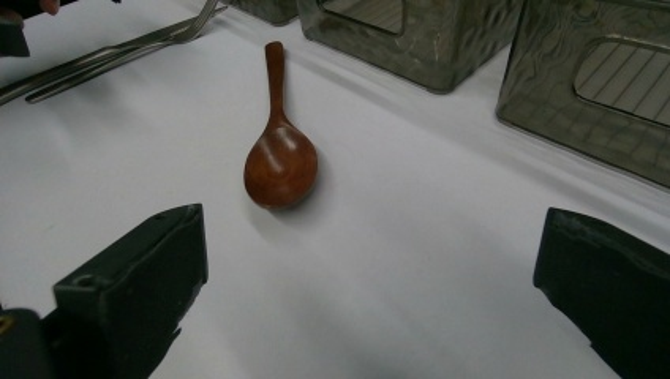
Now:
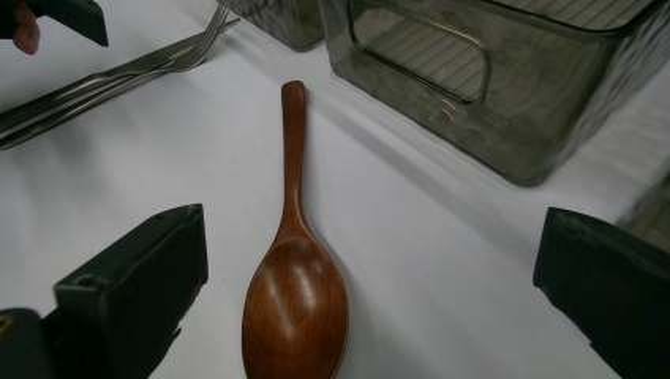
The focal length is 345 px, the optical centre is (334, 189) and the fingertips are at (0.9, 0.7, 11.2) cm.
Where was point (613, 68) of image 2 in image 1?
out of view
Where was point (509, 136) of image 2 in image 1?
[425, 54]
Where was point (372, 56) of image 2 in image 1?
[331, 13]
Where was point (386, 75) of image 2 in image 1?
[343, 30]
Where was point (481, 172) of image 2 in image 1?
[412, 89]
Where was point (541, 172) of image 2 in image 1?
[449, 81]
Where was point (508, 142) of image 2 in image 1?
[425, 60]
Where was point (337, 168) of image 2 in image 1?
[309, 93]
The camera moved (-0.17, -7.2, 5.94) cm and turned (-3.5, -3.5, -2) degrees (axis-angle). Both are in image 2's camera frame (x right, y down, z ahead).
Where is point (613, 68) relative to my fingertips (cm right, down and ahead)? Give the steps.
In image 1: out of view, so can't triangulate
Estimated depth ~ 10.9 cm
Right of the camera = (x - centre x) * depth / focal length = (613 - 334) * 10.9 / 345 = 8.8 cm
Down from the camera = (y - centre y) * depth / focal length = (68 - 189) * 10.9 / 345 = -3.8 cm
From the fingertips = (right, down, depth) - fingertips = (8.8, -3.8, 10.9) - (0.9, 0.7, 11.2) = (7.9, -4.5, -0.3) cm
If I closed now, would that point be between the fingertips? no
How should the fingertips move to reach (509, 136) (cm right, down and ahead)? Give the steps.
In image 1: (425, 54)
Lens distortion: small
Without the rotation = (425, 54) rotated by (3.5, 3.5, 2) degrees = (456, 30)
Parallax in y = 30 - 136 = -106 px
Pixels from centre = 30 - 189 = -159 px
Depth = (focal length * move down - pixels from centre * move ahead) / parallax = (345 * (-7.2) - (-159) * 5.94) / (-106) = (-2484 - (-944.46)) / (-106) = -1539.54 / (-106) = 14.5 cm
Right of the camera = (x - centre x) * depth / focal length = (509 - 334) * 14.5 / 345 = 7.4 cm
Down from the camera = (y - centre y) * depth / focal length = (136 - 189) * 14.5 / 345 = -2.2 cm
From the fingertips = (right, down, depth) - fingertips = (7.4, -2.2, 14.5) - (0.9, 0.7, 11.2) = (6.5, -2.9, 3.3) cm
If I closed now, would that point be between the fingertips? no
